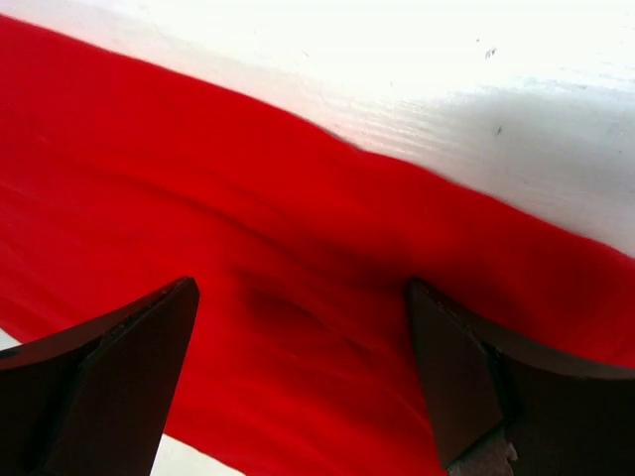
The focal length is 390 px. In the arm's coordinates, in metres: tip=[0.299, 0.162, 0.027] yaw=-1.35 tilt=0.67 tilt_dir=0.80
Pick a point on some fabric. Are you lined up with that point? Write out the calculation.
Fabric: at (146, 176)
Where the gripper would land if it went straight down: (316, 273)
Error right in the picture: about -0.087 m
Error up in the picture: about 0.034 m
Picture right, in the arm's axes = (cos(yaw), sin(yaw)) = (cos(-1.35), sin(-1.35)) = (0.219, -0.976)
Picture up, in the arm's axes = (-sin(yaw), cos(yaw)) = (0.976, 0.219)
Move = error right * picture right + error up * picture up = -0.087 * (0.219, -0.976) + 0.034 * (0.976, 0.219) = (0.014, 0.092) m
Goal = tip + move = (0.299, 0.162) + (0.014, 0.092) = (0.313, 0.254) m
Distance to move = sqrt(0.014^2 + 0.092^2) = 0.093 m
Lined up (within 0.02 m)? 0.093 >= 0.02, so no
